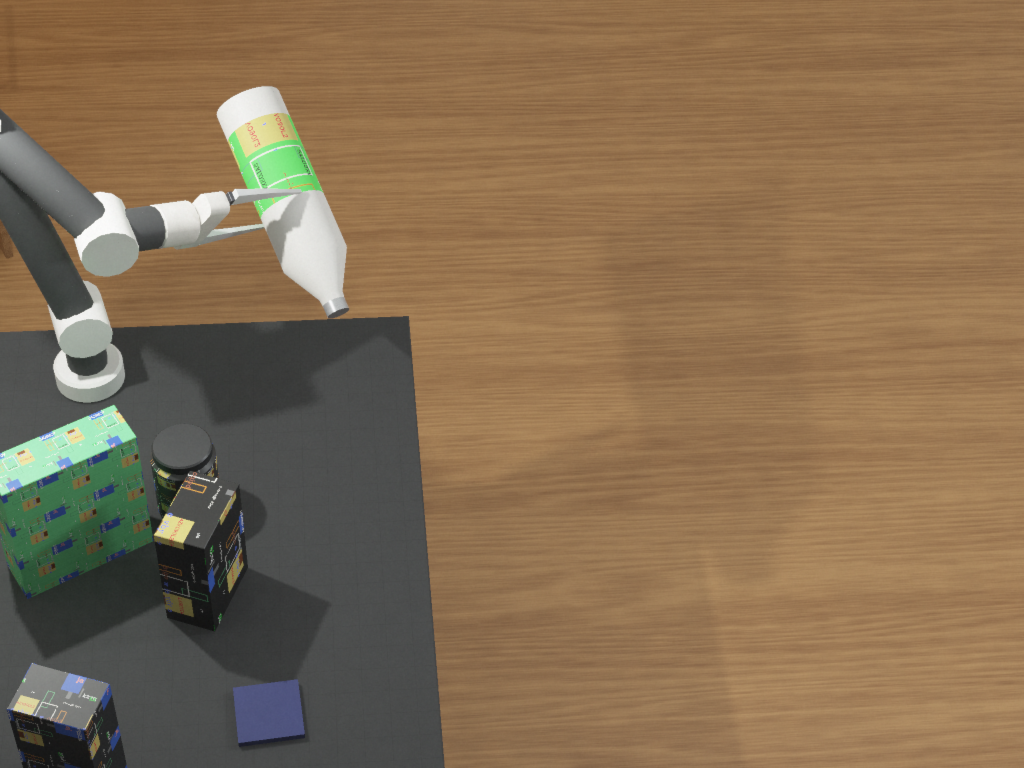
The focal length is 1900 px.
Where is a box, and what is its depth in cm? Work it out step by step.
Position in the image: (201, 550)
Edges: (192, 471), (209, 629)
Apparent size = √((209 − 192)² + (629 − 471)²) = 159 px
Real size ≈ 19.6 cm
Distance from the camera = focal length × real size ÷ apparent size = 1900 × 19.6 ÷ 159 = 234.2 cm
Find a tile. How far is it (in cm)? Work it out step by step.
Position in the image: (268, 713)
Edges: (236, 717), (301, 708)
Apparent size = √((301 − 236)² + (717 − 708)²) = 66 px
Real size ≈ 7.6 cm
Distance from the camera = focal length × real size ÷ apparent size = 1900 × 7.6 ÷ 66 = 218.8 cm
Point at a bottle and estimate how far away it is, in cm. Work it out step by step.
Position in the image: (289, 216)
Edges: (243, 92), (339, 315)
Apparent size = √((339 − 243)² + (315 − 92)²) = 243 px
Real size ≈ 31.8 cm
Distance from the camera = focal length × real size ÷ apparent size = 1900 × 31.8 ÷ 243 = 248.6 cm
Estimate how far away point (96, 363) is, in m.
2.500
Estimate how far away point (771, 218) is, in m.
3.750
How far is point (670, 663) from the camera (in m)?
3.020
